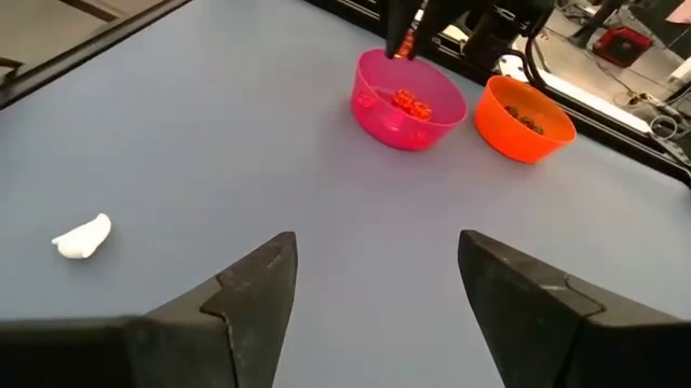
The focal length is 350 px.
The lateral and vertical move bringing the gripper in line with the pink bowl near x=384, y=74 is 3.7 centimeters right and 4.3 centimeters up.
The gripper's remaining advance to be level with the white ghost is 6.2 centimeters.
The along-axis distance from the fingertips to the orange bowl near x=524, y=146 works out to 28.2 centimeters.
